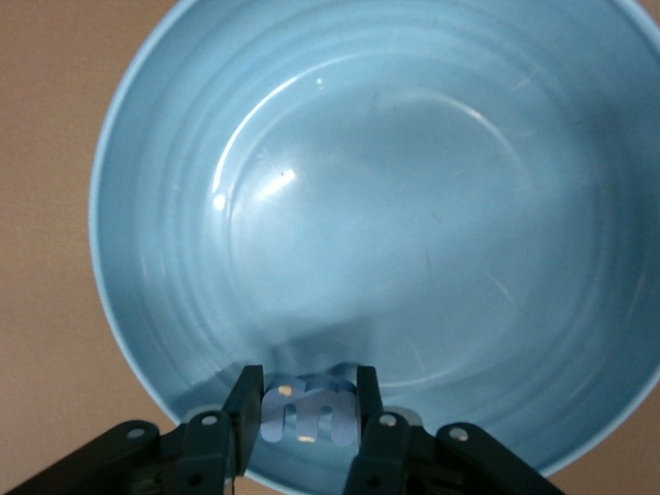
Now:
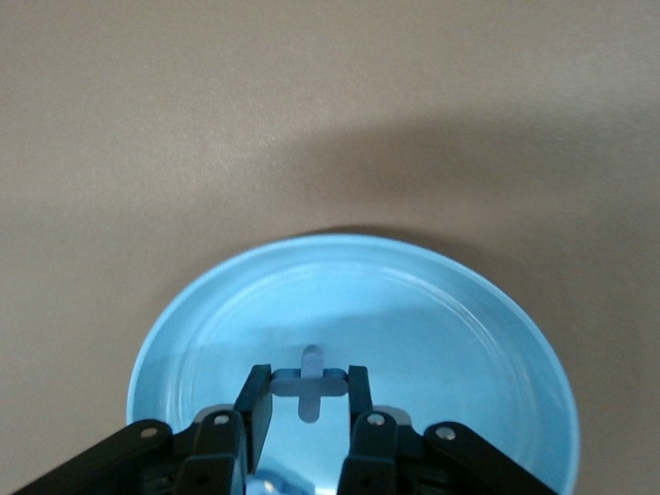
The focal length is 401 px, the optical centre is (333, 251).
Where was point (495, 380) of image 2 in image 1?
[566, 128]
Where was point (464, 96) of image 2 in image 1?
out of view
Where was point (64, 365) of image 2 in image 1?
[28, 276]
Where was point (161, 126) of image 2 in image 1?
out of view
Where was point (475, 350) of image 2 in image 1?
[529, 93]
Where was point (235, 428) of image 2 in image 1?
on the gripper
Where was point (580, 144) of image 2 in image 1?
out of view
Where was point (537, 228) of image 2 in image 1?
out of view
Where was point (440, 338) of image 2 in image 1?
[477, 92]
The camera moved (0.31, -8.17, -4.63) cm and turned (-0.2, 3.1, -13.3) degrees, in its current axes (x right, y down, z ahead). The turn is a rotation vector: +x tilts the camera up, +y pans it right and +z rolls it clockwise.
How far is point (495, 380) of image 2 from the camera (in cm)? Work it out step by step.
Same point in image 1: (566, 128)
Lens distortion: small
Corrected for the turn = (566, 128) rotated by (0.2, -3.1, 13.3) degrees = (559, 183)
Shift in y = 183 − 380 = -197 px
Pixels from centre = 183 − 251 = -68 px
Depth = (focal length × move down − pixels from centre × move ahead) / shift = (401 × (-8.17) − (-68) × (-4.63)) / (-197) = (-3276.17 − 314.84) / (-197) = -3591.01 / (-197) = 18.2 cm
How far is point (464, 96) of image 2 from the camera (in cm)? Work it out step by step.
Same point in image 1: out of view, so can't triangulate
Depth by eye ≈ 16.3 cm
